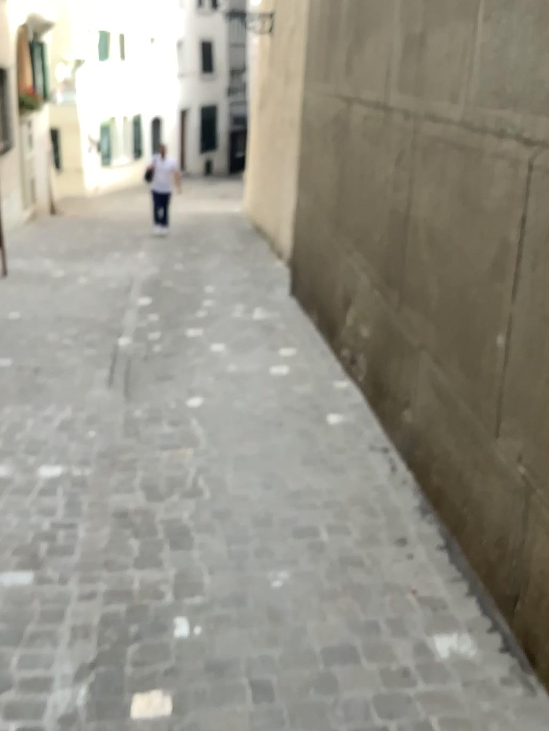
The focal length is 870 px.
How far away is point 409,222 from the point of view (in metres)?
3.76

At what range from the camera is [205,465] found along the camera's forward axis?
12.6 feet

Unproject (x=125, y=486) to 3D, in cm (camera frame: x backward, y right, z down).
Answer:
(-361, -62, 50)

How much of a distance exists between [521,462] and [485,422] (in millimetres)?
336

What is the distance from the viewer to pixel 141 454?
3974mm

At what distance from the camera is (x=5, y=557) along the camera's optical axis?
2.98 m

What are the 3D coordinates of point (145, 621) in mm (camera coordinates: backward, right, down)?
(-2630, -385, 763)

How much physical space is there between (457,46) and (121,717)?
7.94ft

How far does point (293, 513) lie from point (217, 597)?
2.14 feet

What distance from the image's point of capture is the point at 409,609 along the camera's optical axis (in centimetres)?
268

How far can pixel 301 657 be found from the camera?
244 cm

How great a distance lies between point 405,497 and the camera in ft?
11.4

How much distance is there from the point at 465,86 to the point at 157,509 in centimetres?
194

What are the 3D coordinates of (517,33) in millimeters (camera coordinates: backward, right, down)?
(-2452, 702, -957)

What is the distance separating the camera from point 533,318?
7.68 ft

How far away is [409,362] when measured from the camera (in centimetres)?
373
